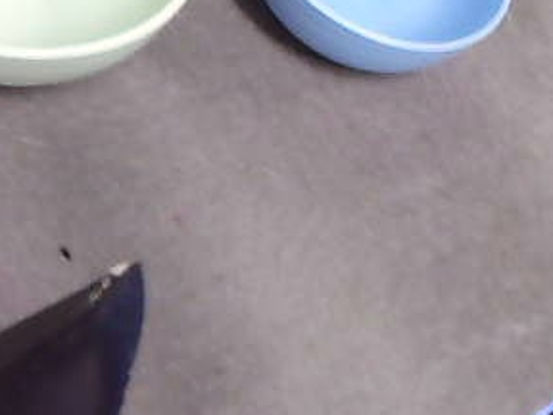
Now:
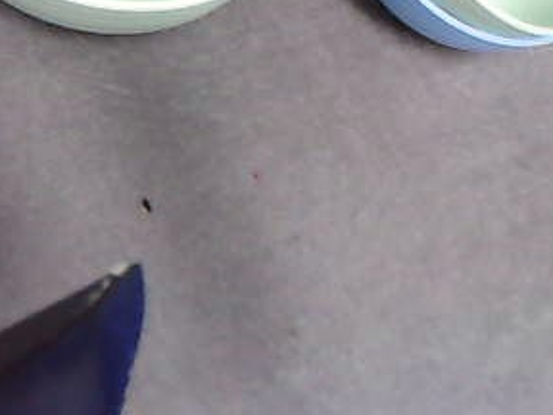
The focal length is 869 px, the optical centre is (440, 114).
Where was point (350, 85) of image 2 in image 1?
[270, 127]
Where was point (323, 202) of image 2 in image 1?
[246, 242]
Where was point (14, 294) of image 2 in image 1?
out of view
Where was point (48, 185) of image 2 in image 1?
out of view
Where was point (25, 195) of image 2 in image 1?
out of view
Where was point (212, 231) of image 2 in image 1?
hidden
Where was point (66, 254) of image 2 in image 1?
out of view
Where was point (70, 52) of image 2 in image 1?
out of view
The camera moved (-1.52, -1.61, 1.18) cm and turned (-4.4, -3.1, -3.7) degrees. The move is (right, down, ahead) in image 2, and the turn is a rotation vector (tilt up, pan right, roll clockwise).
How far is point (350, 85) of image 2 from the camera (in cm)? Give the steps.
Same point in image 1: (270, 127)
Lens distortion: small
Corrected for the turn = (270, 127) rotated by (4.4, 3.1, 3.7) degrees = (320, 51)
Shift in y = 51 − 85 = -34 px
Pixels from centre = 51 − 114 = -63 px
Depth = (focal length × move down − pixels from centre × move ahead) ÷ shift = (869 × (-1.61) − (-63) × 1.18) ÷ (-34) = (-1399.09 − (-74.34)) ÷ (-34) = -1324.75 ÷ (-34) = 39.0 cm
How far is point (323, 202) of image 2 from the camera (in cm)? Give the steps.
Same point in image 1: (246, 242)
Lens distortion: small
Corrected for the turn = (246, 242) rotated by (4.4, 3.1, 3.7) degrees = (291, 162)
Shift in y = 162 − 202 = -40 px
Pixels from centre = 162 − 114 = 48 px
Depth = (focal length × move down − pixels from centre × move ahead) ÷ shift = (869 × (-1.61) − 48 × 1.18) ÷ (-40) = (-1399.09 − 56.64) ÷ (-40) = -1455.73 ÷ (-40) = 36.4 cm
